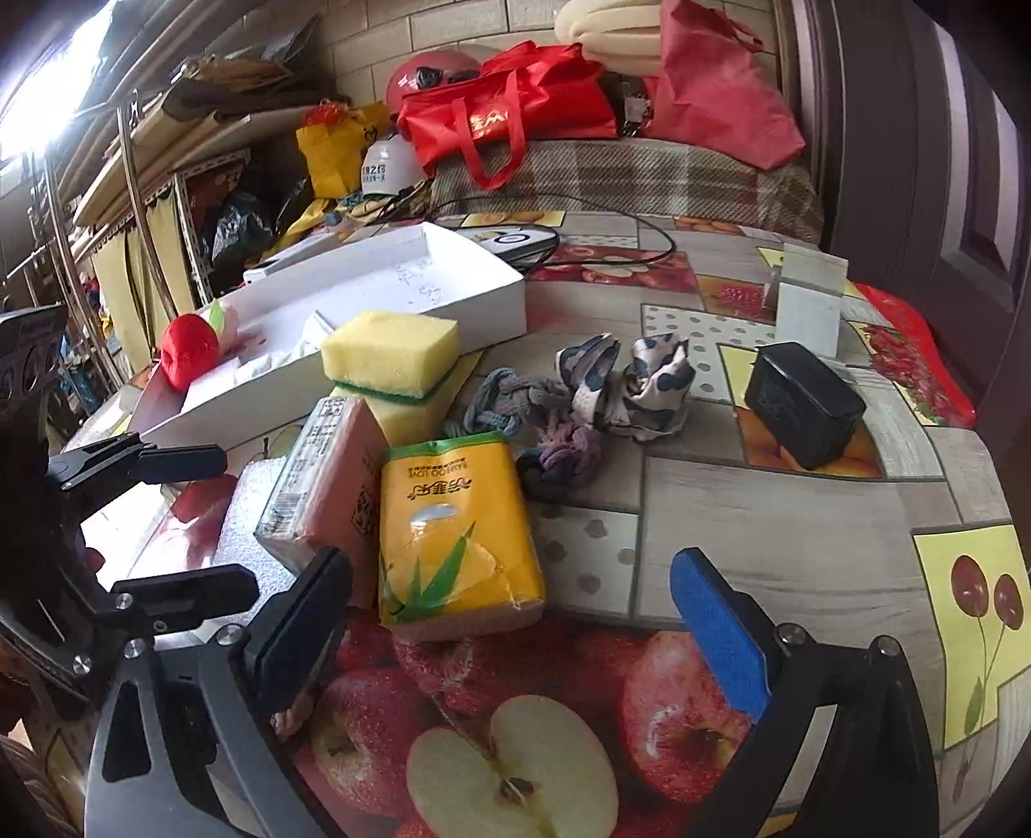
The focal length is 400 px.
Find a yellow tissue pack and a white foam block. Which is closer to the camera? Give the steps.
Yellow tissue pack: pixel (459, 571), depth ≈ 11.6 cm
White foam block: pixel (807, 315), depth ≈ 22.2 cm
Compare the depths: 11.6 < 22.2
Closer to the camera: yellow tissue pack
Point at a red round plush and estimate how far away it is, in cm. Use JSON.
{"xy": [191, 353], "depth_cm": 23.6}
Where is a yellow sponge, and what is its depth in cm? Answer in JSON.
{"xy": [392, 353], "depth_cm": 16.9}
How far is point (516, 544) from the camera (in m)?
0.122
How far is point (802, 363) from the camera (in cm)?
17.0
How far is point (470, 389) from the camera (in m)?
0.233
